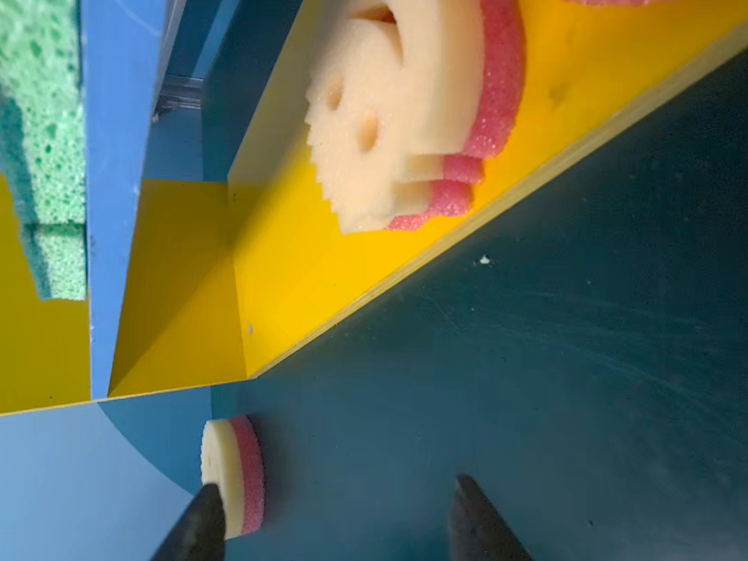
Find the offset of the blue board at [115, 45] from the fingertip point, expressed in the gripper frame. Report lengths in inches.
left by 1.4 in; up by 3.1 in; forward by 0.9 in
